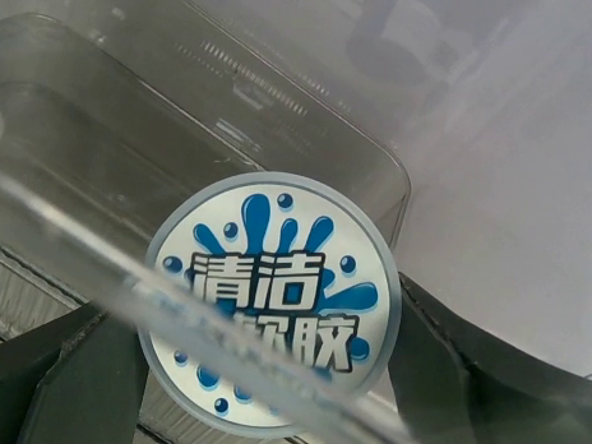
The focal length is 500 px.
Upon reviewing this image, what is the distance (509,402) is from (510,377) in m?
0.014

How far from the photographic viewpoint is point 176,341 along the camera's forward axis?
0.116m

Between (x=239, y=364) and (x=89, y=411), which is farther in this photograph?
(x=239, y=364)

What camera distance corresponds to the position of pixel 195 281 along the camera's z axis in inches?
4.66

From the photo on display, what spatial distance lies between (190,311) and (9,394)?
52 millimetres

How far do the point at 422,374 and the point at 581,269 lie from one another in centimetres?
22.4

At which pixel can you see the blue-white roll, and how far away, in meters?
(267, 286), 0.118 meters

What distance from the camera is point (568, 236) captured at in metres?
0.275

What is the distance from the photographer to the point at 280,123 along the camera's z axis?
30.9cm

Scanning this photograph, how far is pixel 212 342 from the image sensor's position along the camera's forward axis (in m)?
0.117

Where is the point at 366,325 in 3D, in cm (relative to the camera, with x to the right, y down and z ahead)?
(1.6, 2.4, 11.6)

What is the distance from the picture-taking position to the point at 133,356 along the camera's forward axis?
0.397 ft

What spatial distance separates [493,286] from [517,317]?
28 mm

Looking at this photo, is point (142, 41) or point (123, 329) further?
point (142, 41)

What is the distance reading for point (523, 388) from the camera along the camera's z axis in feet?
0.224

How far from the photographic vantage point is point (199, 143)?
0.316 m

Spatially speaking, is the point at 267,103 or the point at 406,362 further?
the point at 267,103

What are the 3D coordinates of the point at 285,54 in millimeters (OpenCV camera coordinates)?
(-6, -97, 291)
